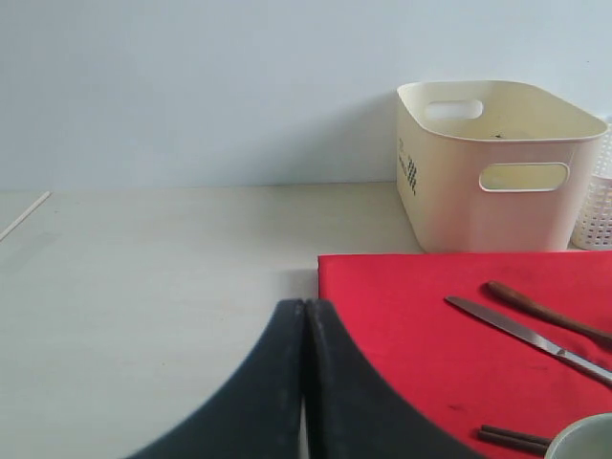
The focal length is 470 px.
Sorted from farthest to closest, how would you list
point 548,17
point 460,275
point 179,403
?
point 548,17 → point 460,275 → point 179,403

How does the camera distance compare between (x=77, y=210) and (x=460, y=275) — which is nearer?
(x=460, y=275)

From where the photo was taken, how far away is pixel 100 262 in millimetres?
516

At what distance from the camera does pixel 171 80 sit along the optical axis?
2.004 ft

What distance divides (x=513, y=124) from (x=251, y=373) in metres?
0.60

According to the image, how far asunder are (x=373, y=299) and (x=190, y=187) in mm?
375

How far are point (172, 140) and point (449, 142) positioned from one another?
0.39 meters

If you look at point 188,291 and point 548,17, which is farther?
point 548,17

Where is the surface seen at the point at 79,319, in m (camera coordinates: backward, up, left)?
(-0.433, -0.102, 0.204)

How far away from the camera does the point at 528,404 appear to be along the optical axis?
31.1 centimetres

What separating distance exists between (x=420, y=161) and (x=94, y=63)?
1.400ft

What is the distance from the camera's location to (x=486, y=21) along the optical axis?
576 millimetres

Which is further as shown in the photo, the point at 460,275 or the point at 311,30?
the point at 311,30

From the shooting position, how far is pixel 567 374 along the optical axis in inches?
13.04

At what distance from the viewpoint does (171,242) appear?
548 millimetres

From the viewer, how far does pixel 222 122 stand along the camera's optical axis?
637 millimetres

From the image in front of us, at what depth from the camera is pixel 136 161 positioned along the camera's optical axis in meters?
0.66

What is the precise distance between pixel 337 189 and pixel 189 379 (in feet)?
1.18

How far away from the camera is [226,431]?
0.209 feet

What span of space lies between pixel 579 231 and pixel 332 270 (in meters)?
0.26

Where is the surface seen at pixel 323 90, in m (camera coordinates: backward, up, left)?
(-0.616, 0.154, -0.025)

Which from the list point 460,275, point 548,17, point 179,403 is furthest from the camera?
point 548,17

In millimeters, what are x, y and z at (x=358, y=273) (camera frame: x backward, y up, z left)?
(-431, -60, -49)
